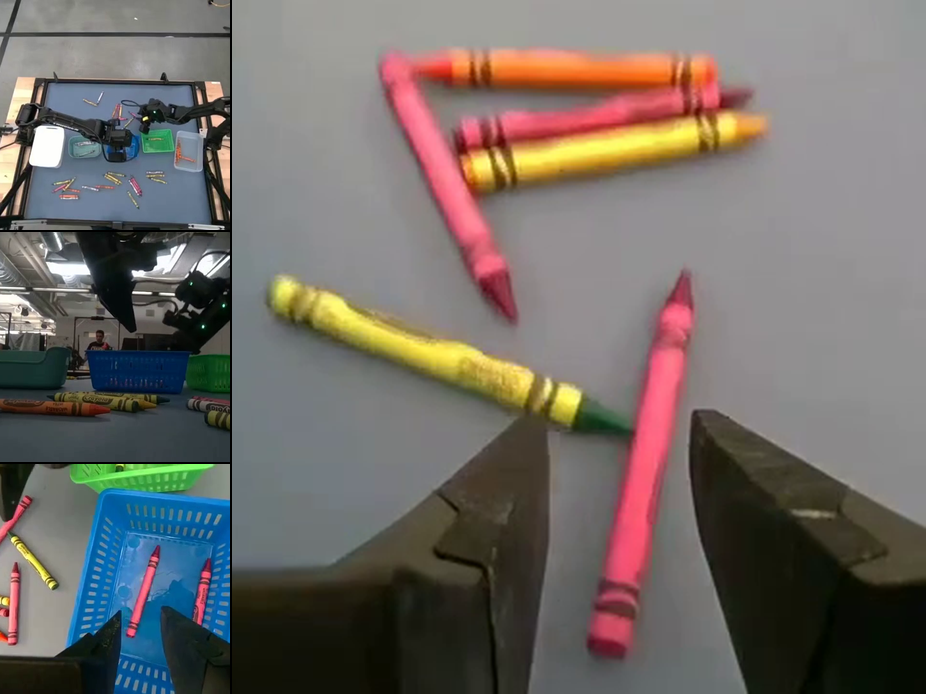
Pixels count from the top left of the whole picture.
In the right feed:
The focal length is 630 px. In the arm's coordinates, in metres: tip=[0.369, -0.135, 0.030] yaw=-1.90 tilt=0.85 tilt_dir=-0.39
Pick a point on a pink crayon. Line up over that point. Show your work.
Pink crayon: at (641, 466)
Spot straight below the gripper: (594, 501)
Offset right in the picture ~ 0.009 m
Offset up in the picture ~ 0.006 m
Picture right, in the arm's axes = (cos(yaw), sin(yaw)) = (cos(-1.90), sin(-1.90)) = (-0.323, -0.946)
Picture up, in the arm's axes = (-sin(yaw), cos(yaw)) = (0.946, -0.323)
Move = offset right * picture right + offset up * picture up = 0.009 * (-0.323, -0.946) + 0.006 * (0.946, -0.323) = (0.003, -0.010) m
New position = tip + move = (0.369, -0.135) + (0.003, -0.010) = (0.372, -0.145) m
Distance to move = sqrt(0.003**2 + (-0.010)**2) = 0.010 m
Already lined up (within 0.02 m)? 0.010 < 0.02, so yes
